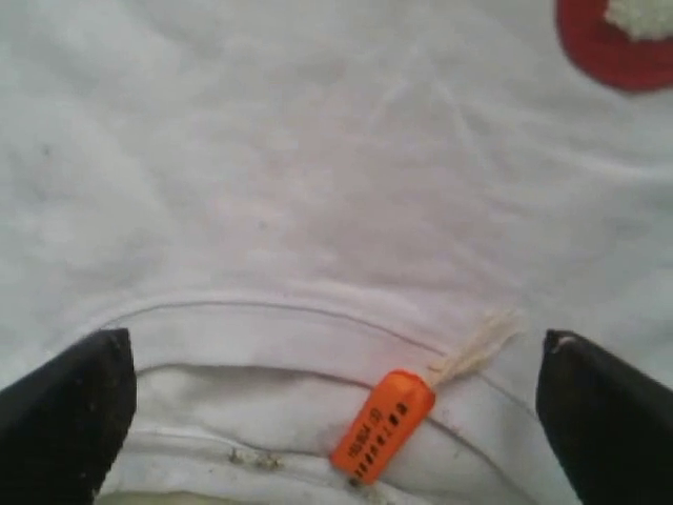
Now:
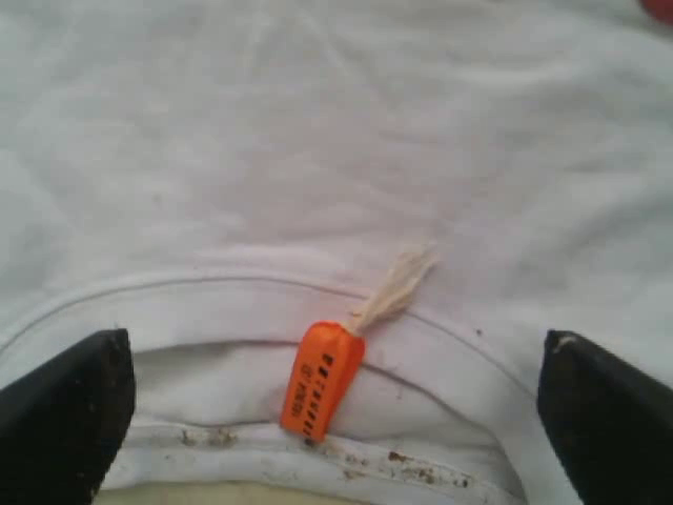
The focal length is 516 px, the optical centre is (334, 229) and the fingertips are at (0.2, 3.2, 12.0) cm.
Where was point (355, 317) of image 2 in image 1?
[433, 372]
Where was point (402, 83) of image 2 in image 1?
[518, 160]
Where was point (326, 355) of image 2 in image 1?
[401, 404]
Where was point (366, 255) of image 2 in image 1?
[452, 312]
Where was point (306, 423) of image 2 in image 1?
[361, 465]
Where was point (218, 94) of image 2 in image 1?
[343, 140]
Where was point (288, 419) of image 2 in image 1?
[342, 457]
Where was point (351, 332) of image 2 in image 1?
[429, 387]
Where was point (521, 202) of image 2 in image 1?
[612, 289]
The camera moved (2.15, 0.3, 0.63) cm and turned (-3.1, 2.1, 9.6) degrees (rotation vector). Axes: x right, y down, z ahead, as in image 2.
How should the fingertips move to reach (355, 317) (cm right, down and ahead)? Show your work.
Same point in image 1: (433, 372)
Lens distortion: small
Corrected for the turn = (433, 372) rotated by (3.1, -2.1, -9.6) degrees = (432, 325)
Parallax in x = 432 - 355 = 77 px
Pixels from centre = 432 - 334 = 98 px
Depth = (focal length · move right - pixels from centre · move ahead) / parallax = (516 · 2.15 - 98 · 0.63) / 77 = (1109.4 - 61.74) / 77 = 1047.66 / 77 = 13.6 cm
Right of the camera = (x - centre x) · depth / focal length = (355 - 334) · 13.6 / 516 = 0.6 cm
Down from the camera = (y - centre y) · depth / focal length = (317 - 229) · 13.6 / 516 = 2.3 cm
Offset = (right, down, depth) - fingertips = (0.6, 2.3, 13.6) - (0.2, 3.2, 12.0) = (0.4, -0.9, 1.6) cm
Between the fingers? no
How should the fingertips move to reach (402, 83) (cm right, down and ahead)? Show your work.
Same point in image 1: (518, 160)
Lens distortion: small
Corrected for the turn = (518, 160) rotated by (3.1, -2.1, -9.6) degrees = (482, 104)
Parallax in x = 482 - 402 = 80 px
Pixels from centre = 482 - 334 = 148 px
Depth = (focal length · move right - pixels from centre · move ahead) / parallax = (516 · 2.15 - 148 · 0.63) / 80 = (1109.4 - 93.24) / 80 = 1016.16 / 80 = 12.7 cm
Right of the camera = (x - centre x) · depth / focal length = (402 - 334) · 12.7 / 516 = 1.7 cm
Down from the camera = (y - centre y) · depth / focal length = (83 - 229) · 12.7 / 516 = -3.6 cm
Offset = (right, down, depth) - fingertips = (1.7, -3.6, 12.7) - (0.2, 3.2, 12.0) = (1.5, -6.8, 0.7) cm
Between the fingers? no
